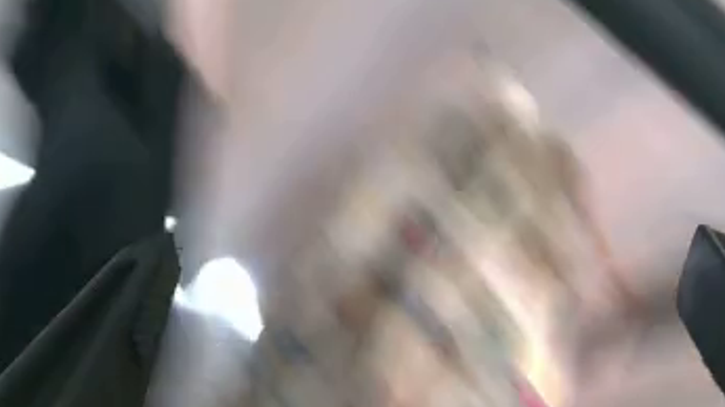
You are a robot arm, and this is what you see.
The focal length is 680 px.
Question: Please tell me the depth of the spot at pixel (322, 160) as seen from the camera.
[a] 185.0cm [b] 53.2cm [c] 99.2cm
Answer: [c]

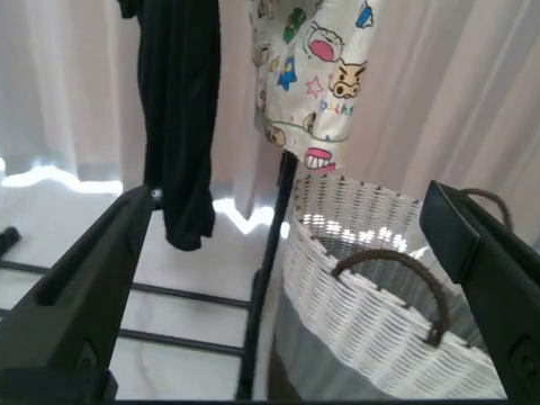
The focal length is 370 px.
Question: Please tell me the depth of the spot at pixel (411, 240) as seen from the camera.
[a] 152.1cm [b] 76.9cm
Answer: [b]

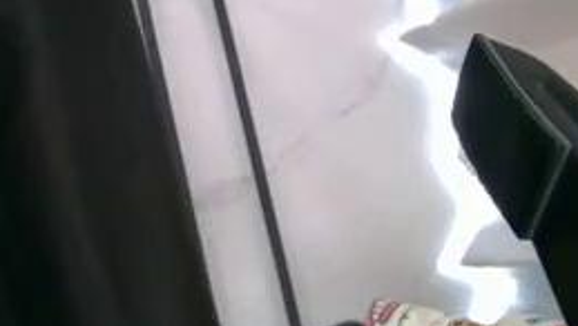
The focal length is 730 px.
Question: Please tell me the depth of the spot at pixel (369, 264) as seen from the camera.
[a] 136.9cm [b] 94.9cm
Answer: [a]

